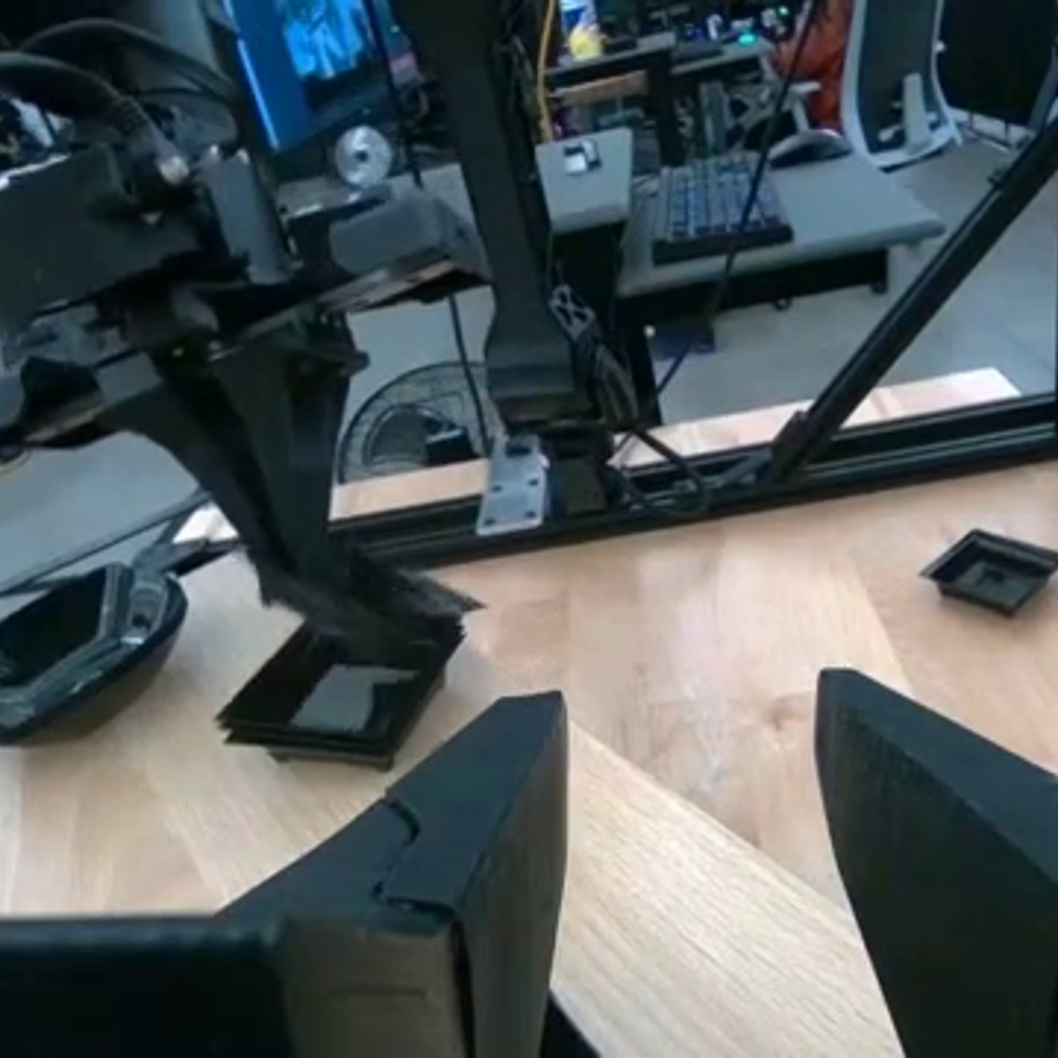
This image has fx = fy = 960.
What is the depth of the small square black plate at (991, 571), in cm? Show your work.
Physical span ≈ 5.7 cm
Edges: (945, 555), (1042, 587)
Apparent span = √((1042 - 945)² + (587 - 555)²) = 102 px
Distance = focal length × physical span / apparent span = 960 × 5.7 / 102 = 53.6 cm
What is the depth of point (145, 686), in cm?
62.8
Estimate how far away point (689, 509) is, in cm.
68.3
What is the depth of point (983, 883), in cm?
6.9
